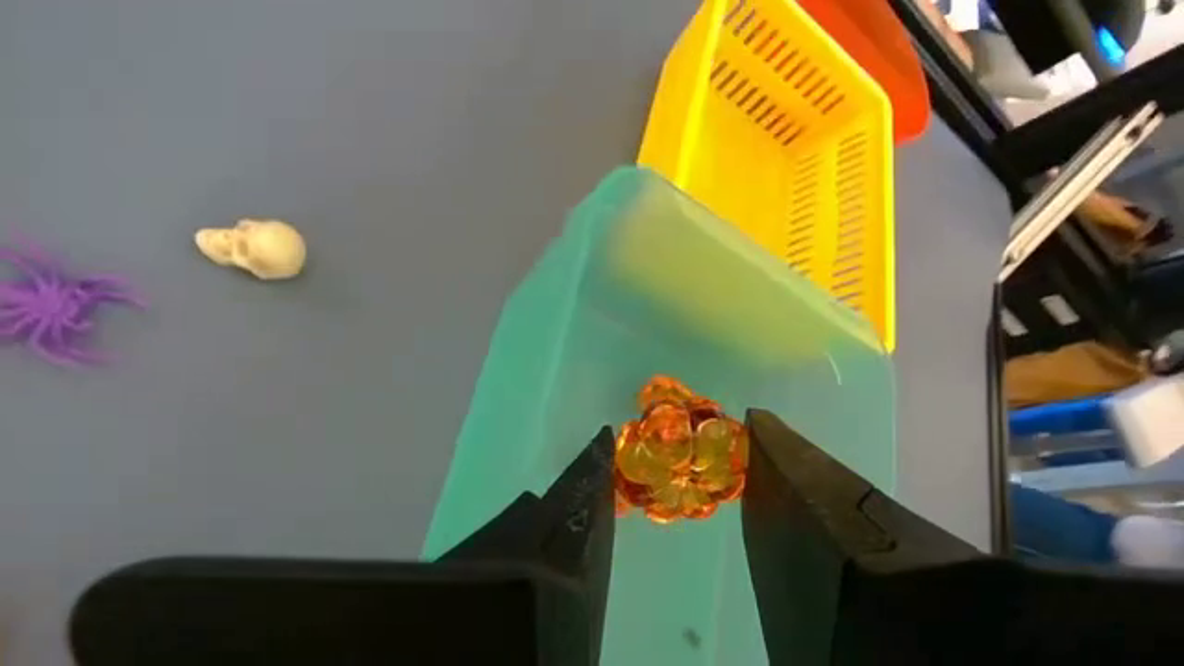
**The location of the pale skull at pixel x=261, y=246: how do I move the teal container at pixel x=652, y=296 there, using the camera's left/right, up/down and forward/back? (Unit: inches)**
4 inches left / 0 inches up / 2 inches back

**Destination is the teal container at pixel x=652, y=296. Moving the purple spider there: closer to the camera or farther from the camera?**
Farther

**Should the purple spider be moved right or left so that it lands in the horizontal middle of the photo?**
Right

**So the gripper opens to 1 inch. Is the pale skull too wide for it? Answer yes or no.**
No

